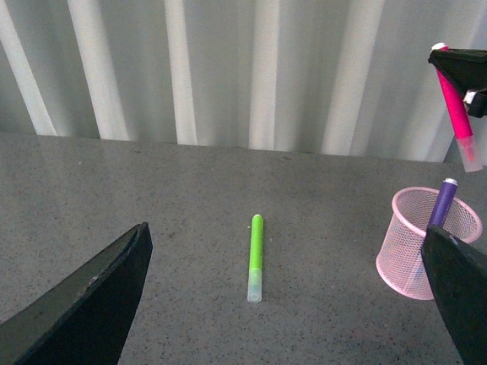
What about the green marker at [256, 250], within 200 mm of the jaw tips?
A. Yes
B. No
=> B.
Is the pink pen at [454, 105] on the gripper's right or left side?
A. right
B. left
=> A.
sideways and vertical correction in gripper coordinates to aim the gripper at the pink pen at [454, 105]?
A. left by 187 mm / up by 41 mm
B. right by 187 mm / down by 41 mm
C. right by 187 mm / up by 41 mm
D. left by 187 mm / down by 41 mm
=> B.
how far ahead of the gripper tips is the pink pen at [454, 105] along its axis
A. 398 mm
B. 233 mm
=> B.
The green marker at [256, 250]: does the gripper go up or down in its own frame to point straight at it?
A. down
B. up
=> A.
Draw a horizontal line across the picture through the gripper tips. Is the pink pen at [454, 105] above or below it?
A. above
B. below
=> A.
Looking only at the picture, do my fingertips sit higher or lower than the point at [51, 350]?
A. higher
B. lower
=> A.
